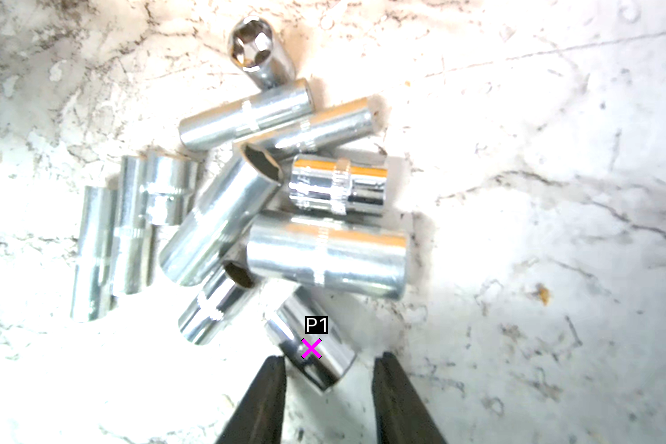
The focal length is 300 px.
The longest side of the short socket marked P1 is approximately 1 inch.
